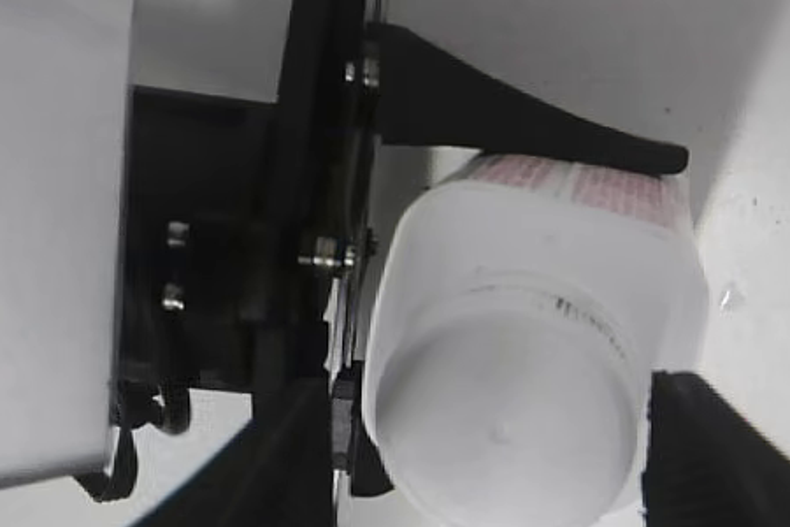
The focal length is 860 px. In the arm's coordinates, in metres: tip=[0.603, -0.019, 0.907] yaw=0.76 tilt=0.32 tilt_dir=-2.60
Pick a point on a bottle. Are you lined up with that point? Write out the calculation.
Bottle: at (543, 281)
Where the gripper would land: (495, 431)
Gap right in the image ≈ 0.002 m
Gap up in the image ≈ 0.016 m
Image right, in the arm's axes = (cos(yaw), sin(yaw)) = (cos(0.76), sin(0.76)) = (0.725, 0.689)
Image up, in the arm's axes = (-sin(yaw), cos(yaw)) = (-0.689, 0.725)
Move = gap right * image right + gap up * image up = 0.002 * (0.725, 0.689) + 0.016 * (-0.689, 0.725) = (-0.010, 0.013) m
Goal = tip + move = (0.603, -0.019) + (-0.010, 0.013) = (0.593, -0.006) m
Length of the move = sqrt((-0.010)^2 + 0.013^2) = 0.016 m
Lined up (within 0.02 m)? 0.016 < 0.02, so yes
